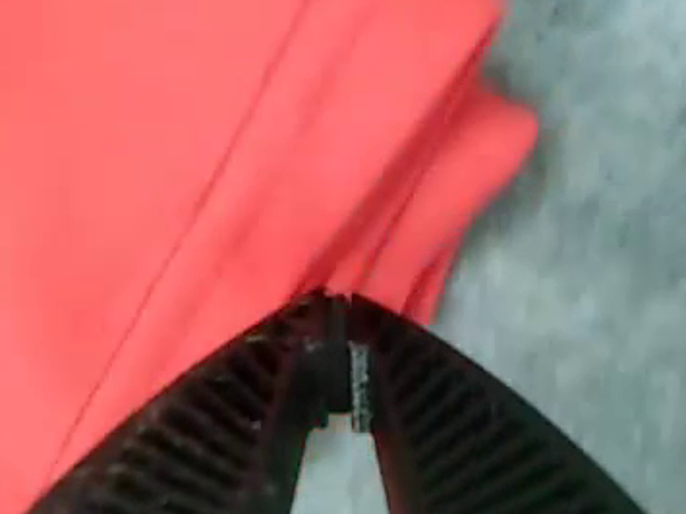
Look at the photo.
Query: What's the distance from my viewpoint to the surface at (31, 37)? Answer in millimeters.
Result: about 134 mm
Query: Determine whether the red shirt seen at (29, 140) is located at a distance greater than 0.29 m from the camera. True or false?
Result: false
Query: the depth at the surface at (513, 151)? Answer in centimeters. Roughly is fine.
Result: about 13 cm
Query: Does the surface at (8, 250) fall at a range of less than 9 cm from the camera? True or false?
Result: false
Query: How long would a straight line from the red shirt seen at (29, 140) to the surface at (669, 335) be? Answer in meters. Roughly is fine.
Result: about 0.11 m
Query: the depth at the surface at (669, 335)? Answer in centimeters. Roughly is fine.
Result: about 15 cm
